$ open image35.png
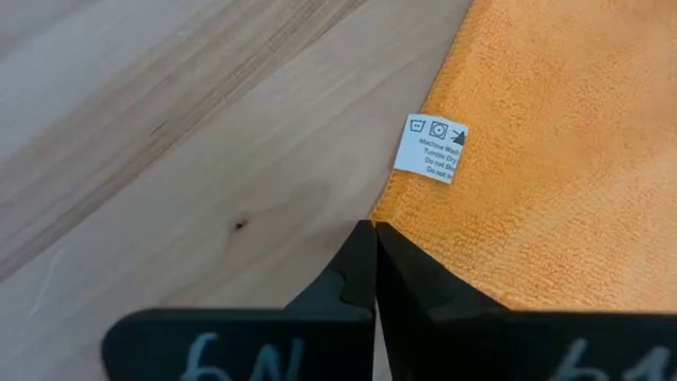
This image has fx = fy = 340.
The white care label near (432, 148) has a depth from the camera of 0.104 m.
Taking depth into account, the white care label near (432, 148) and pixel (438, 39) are 0.033 m apart.
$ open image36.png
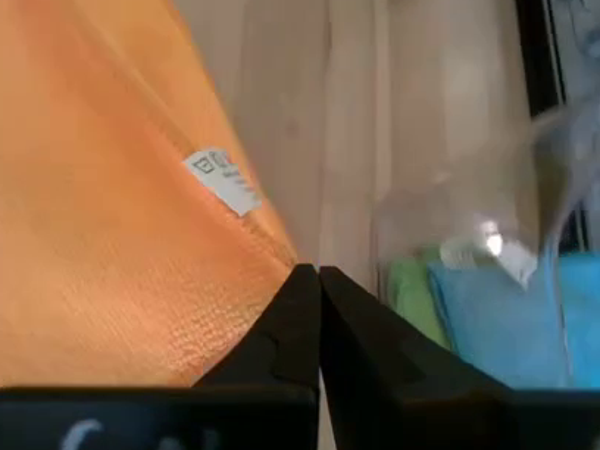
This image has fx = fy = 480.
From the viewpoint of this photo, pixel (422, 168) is 0.269 m away.
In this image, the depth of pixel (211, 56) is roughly 0.194 m.
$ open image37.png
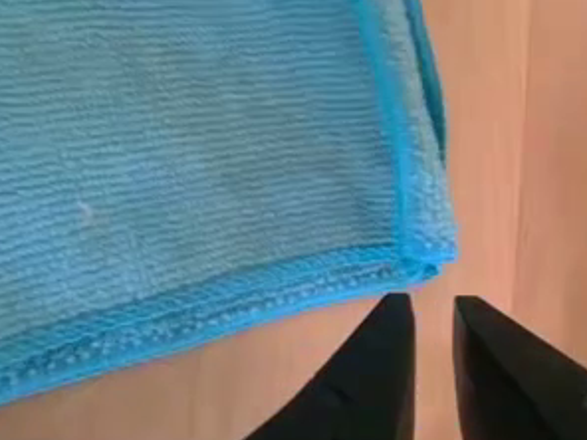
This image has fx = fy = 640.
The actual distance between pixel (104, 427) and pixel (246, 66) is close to 0.085 m.
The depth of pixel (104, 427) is 0.131 m.
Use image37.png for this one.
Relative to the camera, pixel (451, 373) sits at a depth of 0.175 m.
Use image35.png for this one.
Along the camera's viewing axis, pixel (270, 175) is 0.093 m out.
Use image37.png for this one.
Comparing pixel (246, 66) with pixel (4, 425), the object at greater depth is pixel (246, 66).
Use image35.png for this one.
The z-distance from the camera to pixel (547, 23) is 0.116 m.
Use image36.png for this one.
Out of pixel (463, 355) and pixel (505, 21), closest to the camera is pixel (463, 355).
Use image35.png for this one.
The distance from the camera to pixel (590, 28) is 0.119 m.
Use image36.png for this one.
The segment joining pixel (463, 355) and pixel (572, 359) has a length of 0.064 m.
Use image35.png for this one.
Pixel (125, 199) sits 0.087 m from the camera.
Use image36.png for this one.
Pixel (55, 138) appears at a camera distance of 0.142 m.
